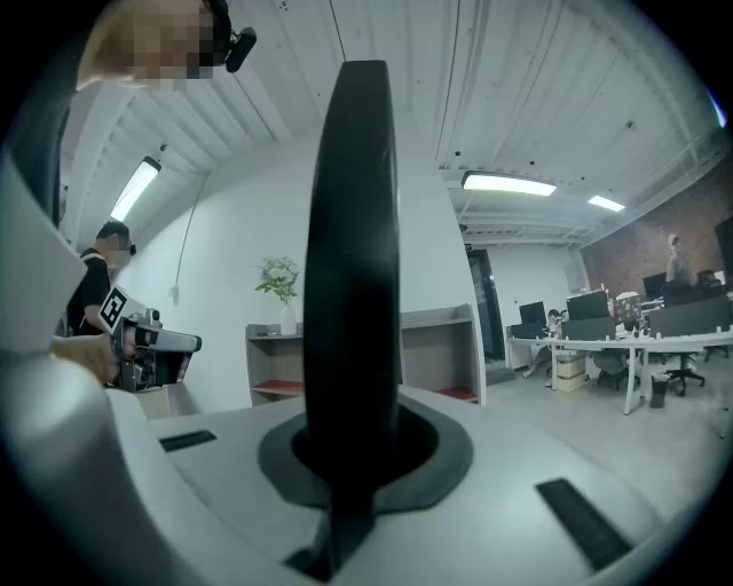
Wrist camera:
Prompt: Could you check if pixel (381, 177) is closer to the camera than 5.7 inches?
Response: Yep.

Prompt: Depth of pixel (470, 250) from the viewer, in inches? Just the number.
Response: 107.1

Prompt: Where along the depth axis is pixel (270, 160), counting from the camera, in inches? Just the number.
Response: 39.5

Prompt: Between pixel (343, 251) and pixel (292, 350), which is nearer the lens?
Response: pixel (343, 251)

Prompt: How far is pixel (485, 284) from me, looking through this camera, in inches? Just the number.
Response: 125.5

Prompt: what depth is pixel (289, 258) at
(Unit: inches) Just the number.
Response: 31.7

